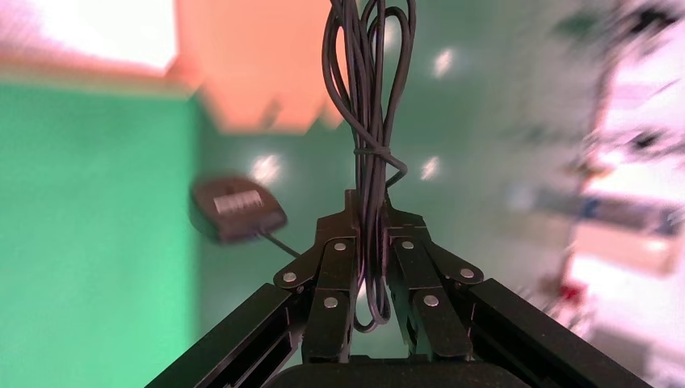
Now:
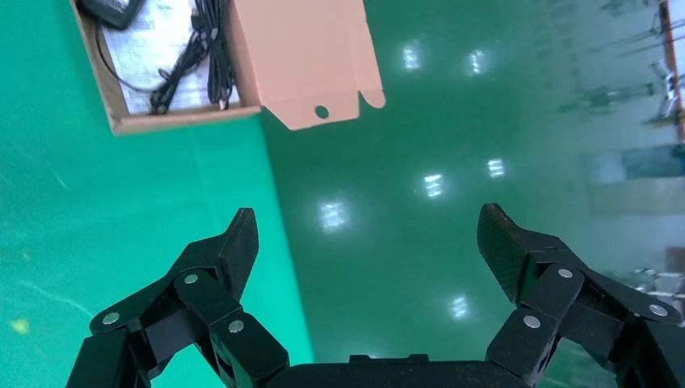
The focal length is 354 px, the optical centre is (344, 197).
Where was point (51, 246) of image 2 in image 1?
out of view
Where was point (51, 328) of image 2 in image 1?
out of view
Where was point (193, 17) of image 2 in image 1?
out of view
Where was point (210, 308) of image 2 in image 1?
on the gripper
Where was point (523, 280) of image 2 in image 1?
on the gripper
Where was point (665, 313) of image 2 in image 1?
on the gripper
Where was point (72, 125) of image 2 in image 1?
out of view
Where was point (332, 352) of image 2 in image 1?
hidden
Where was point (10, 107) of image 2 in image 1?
out of view
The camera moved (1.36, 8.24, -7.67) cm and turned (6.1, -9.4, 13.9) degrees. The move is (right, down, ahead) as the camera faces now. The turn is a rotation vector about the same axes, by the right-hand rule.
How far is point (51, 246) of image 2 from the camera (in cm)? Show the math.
Same point in image 1: out of view, so can't triangulate
Depth ≈ 37.1 cm
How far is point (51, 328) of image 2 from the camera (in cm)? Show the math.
Same point in image 1: out of view, so can't triangulate
Depth ≈ 36.6 cm
